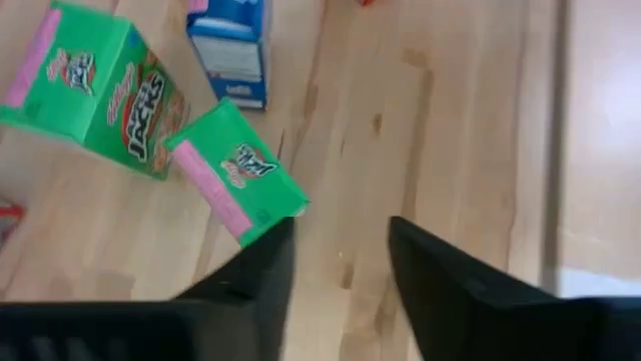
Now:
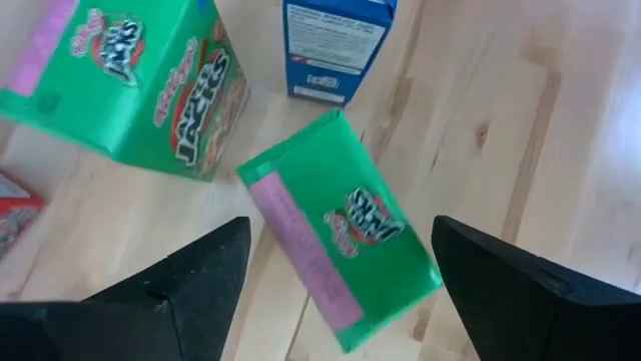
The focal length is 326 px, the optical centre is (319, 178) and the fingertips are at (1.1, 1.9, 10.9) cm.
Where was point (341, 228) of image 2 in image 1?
[233, 170]
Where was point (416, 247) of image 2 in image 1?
[285, 179]
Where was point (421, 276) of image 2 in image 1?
[290, 195]
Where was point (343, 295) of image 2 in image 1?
[237, 212]
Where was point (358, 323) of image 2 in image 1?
[249, 230]
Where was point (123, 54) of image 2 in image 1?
[82, 75]
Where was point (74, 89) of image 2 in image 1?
[50, 100]
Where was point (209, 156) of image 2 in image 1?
[159, 158]
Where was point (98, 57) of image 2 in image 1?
[66, 79]
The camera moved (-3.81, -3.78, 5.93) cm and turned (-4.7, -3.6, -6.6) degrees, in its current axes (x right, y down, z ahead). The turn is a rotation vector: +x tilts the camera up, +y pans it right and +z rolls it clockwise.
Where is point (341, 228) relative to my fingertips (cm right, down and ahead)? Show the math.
Same point in image 1: (233, 170)
Lens distortion: small
Without the rotation = (233, 170) rotated by (4.7, 3.6, 6.6) degrees = (257, 135)
Parallax in y = 135 - 228 = -93 px
Pixels from centre = 135 - 178 = -43 px
Depth = (focal length * move down - pixels from centre * move ahead) / parallax = (326 * (-3.78) - (-43) * 5.93) / (-93) = (-1232.28 - (-254.99)) / (-93) = -977.29 / (-93) = 10.5 cm
Right of the camera = (x - centre x) * depth / focal length = (341 - 319) * 10.5 / 326 = 0.7 cm
Down from the camera = (y - centre y) * depth / focal length = (228 - 178) * 10.5 / 326 = 1.6 cm
Offset = (right, down, depth) - fingertips = (0.7, 1.6, 10.5) - (1.1, 1.9, 10.9) = (-0.4, -0.3, -0.4) cm
Is that point where the fingertips would close? yes
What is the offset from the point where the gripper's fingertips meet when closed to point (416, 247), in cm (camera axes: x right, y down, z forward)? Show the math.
Same point in image 1: (285, 179)
Lens distortion: small
Without the rotation = (285, 179) rotated by (4.7, 3.6, 6.6) degrees = (307, 150)
Parallax in x = 307 - 416 = -109 px
Pixels from centre = 307 - 319 = -12 px
Depth = (focal length * move right - pixels from centre * move ahead) / parallax = (326 * (-3.81) - (-12) * 5.93) / (-109) = (-1242.06 - (-71.16)) / (-109) = -1170.9 / (-109) = 10.7 cm
Right of the camera = (x - centre x) * depth / focal length = (416 - 319) * 10.7 / 326 = 3.2 cm
Down from the camera = (y - centre y) * depth / focal length = (247 - 178) * 10.7 / 326 = 2.3 cm
Offset = (right, down, depth) - fingertips = (3.2, 2.3, 10.7) - (1.1, 1.9, 10.9) = (2.1, 0.4, -0.2) cm
Is that point where the fingertips would close? maybe
